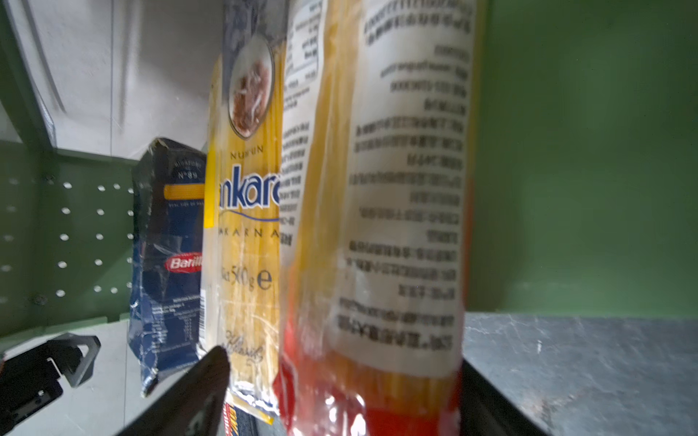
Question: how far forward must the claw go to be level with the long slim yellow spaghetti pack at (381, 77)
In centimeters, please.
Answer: ~1.6 centimeters

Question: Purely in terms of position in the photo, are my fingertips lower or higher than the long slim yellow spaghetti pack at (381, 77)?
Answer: lower

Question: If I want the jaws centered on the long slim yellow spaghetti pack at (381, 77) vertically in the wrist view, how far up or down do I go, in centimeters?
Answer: 9.0 centimeters up

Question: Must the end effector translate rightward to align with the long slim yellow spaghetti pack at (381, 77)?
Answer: yes

